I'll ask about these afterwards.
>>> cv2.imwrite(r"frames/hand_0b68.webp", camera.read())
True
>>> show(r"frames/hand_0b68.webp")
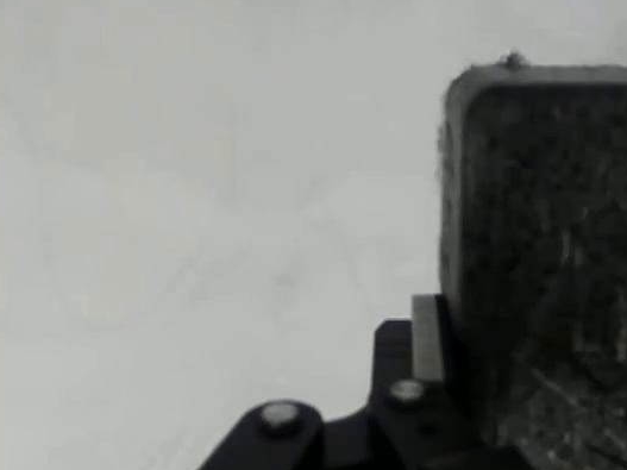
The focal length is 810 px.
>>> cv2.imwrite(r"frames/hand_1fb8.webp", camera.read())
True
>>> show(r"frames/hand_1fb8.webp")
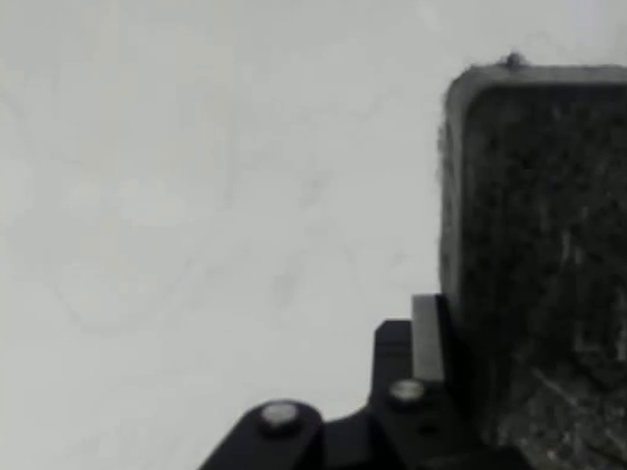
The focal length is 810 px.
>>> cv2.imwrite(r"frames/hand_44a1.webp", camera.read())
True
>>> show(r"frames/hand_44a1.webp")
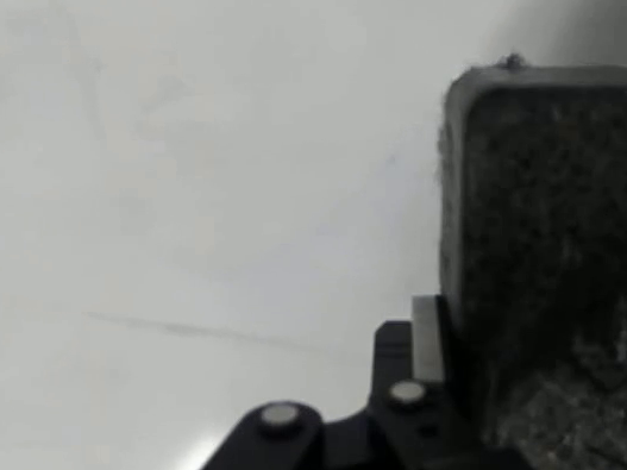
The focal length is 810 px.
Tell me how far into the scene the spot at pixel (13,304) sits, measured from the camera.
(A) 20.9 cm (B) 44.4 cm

(A) 20.9 cm

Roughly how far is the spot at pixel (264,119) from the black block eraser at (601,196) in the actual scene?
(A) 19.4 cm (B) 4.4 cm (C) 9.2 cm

(C) 9.2 cm

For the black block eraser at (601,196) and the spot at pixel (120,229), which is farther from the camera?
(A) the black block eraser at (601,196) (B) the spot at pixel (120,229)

(B) the spot at pixel (120,229)

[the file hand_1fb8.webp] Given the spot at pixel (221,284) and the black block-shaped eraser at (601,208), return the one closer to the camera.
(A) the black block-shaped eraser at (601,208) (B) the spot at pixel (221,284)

(A) the black block-shaped eraser at (601,208)

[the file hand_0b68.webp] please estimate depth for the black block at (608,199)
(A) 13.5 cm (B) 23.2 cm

(A) 13.5 cm

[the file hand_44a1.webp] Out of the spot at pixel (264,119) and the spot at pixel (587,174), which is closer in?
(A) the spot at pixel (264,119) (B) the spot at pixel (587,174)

(B) the spot at pixel (587,174)

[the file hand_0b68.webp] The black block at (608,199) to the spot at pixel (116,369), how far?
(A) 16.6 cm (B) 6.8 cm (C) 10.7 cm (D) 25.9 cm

(D) 25.9 cm

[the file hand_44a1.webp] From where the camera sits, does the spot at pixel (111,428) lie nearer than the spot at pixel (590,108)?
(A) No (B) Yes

(A) No

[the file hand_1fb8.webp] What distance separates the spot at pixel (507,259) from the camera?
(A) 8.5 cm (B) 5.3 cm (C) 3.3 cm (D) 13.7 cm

(D) 13.7 cm

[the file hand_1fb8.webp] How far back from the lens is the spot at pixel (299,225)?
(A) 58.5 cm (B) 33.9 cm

(B) 33.9 cm

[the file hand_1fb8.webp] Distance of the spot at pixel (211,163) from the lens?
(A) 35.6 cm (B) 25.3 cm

(A) 35.6 cm

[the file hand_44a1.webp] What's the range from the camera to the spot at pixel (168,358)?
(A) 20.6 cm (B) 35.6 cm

(A) 20.6 cm

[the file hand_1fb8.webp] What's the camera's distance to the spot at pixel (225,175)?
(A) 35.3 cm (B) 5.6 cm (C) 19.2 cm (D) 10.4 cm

(A) 35.3 cm

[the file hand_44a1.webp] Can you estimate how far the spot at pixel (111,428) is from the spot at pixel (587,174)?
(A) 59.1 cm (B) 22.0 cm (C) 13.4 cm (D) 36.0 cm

(C) 13.4 cm

